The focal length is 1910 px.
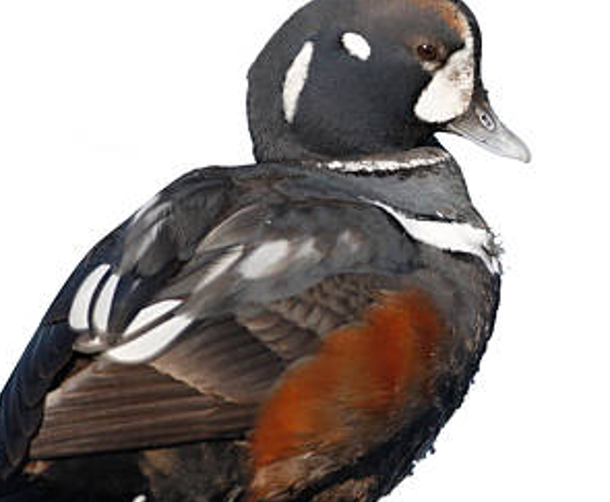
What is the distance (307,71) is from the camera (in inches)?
240

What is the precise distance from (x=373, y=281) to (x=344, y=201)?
31 cm

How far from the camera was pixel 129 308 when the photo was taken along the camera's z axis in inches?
215

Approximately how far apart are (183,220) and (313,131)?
0.67 meters

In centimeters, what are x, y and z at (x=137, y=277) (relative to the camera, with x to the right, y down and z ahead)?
(-48, 8, 554)

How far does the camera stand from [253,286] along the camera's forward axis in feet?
17.8

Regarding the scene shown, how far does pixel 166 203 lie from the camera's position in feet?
18.8

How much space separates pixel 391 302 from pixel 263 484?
64 cm

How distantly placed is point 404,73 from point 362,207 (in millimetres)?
615

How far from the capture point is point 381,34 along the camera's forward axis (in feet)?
19.9

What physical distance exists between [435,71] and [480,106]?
0.26 metres

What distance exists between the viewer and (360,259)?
554 cm

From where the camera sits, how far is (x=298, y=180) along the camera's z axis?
229 inches

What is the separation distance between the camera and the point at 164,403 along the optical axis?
207 inches

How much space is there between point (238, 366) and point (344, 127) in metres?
1.11

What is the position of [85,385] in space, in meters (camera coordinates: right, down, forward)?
(-0.61, 0.37, 5.30)

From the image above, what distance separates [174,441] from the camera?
17.3 ft

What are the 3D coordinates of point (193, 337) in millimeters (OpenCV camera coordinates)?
(-310, 241, 5321)
